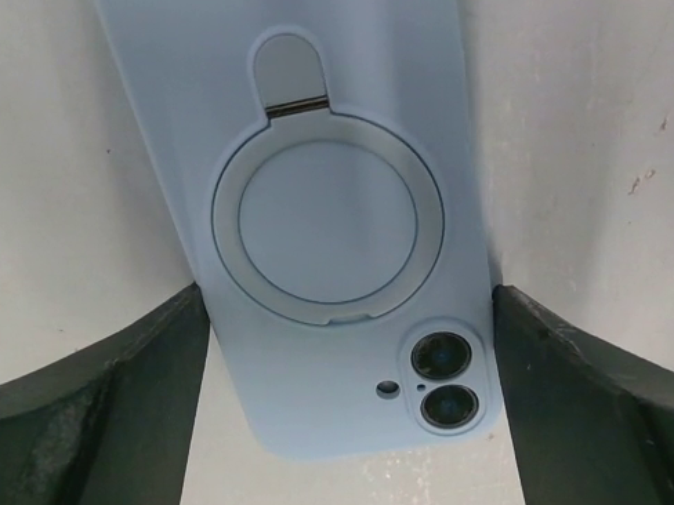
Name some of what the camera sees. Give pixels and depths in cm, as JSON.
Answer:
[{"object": "pale blue phone case", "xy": [328, 175], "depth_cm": 12.6}]

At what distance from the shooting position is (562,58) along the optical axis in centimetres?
12.1

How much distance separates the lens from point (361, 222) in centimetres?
13.0

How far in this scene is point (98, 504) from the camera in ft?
0.277

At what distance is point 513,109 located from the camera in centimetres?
12.7

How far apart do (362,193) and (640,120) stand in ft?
0.230

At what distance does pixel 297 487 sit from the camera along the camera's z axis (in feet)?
0.614

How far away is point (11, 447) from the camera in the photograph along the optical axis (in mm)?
65

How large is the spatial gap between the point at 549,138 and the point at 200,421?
0.134 metres

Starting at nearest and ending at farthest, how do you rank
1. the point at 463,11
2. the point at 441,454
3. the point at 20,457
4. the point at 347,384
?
1. the point at 20,457
2. the point at 463,11
3. the point at 347,384
4. the point at 441,454

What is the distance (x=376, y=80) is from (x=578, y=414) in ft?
0.255

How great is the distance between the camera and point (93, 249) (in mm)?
150

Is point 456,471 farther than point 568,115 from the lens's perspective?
Yes

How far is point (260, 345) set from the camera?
14.6 centimetres

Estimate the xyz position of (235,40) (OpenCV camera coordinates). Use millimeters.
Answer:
(-22, -46, 115)

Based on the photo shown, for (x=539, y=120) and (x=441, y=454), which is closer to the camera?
(x=539, y=120)

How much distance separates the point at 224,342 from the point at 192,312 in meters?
0.019

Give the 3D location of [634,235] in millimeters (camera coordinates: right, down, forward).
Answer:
(80, -5, 140)
